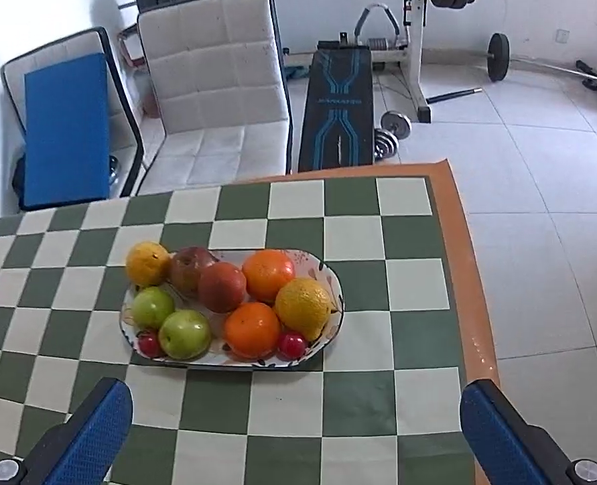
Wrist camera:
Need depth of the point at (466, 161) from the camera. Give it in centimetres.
167 cm
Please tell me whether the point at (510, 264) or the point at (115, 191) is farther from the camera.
the point at (510, 264)
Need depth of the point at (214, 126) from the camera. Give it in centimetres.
123 cm
